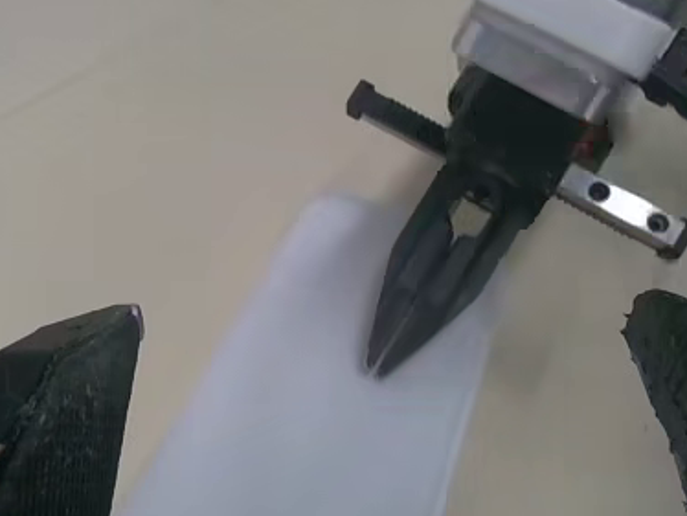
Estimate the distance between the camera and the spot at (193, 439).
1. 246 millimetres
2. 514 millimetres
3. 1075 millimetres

1. 246 millimetres

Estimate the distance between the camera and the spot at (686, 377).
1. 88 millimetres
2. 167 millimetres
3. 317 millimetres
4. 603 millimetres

1. 88 millimetres

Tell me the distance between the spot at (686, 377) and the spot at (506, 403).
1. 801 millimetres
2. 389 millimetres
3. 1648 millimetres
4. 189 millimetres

4. 189 millimetres

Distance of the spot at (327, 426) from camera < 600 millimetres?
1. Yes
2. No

1. Yes

